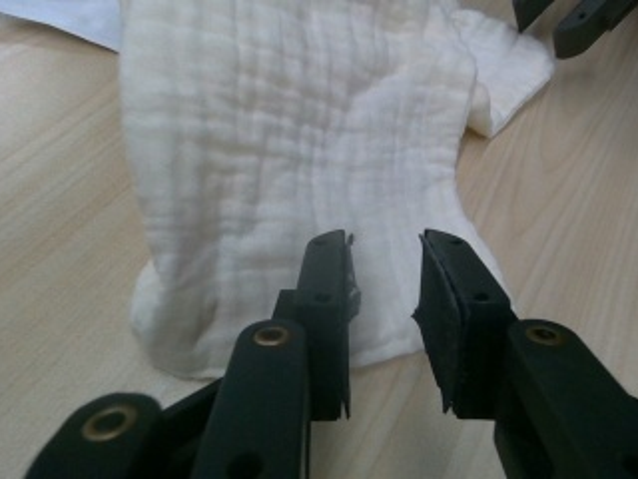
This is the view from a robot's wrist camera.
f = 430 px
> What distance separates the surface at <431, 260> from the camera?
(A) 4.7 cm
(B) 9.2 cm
(B)
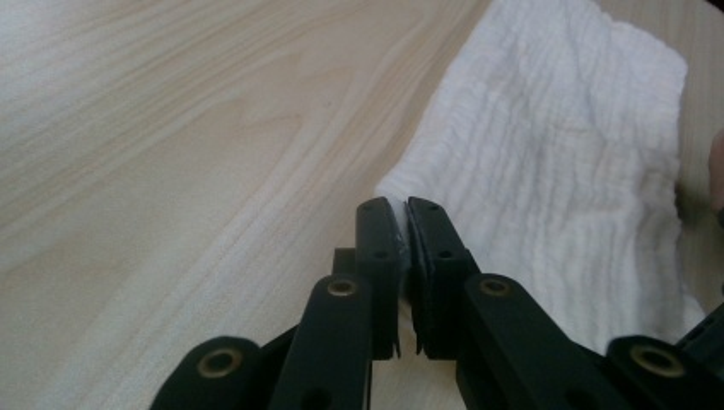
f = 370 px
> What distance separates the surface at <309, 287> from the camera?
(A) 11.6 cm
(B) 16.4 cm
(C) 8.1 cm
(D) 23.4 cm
(A)
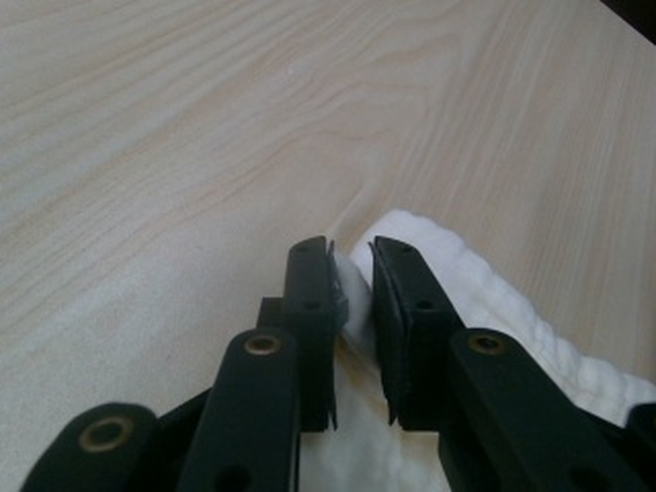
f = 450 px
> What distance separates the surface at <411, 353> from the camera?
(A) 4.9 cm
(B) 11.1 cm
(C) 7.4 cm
(C)
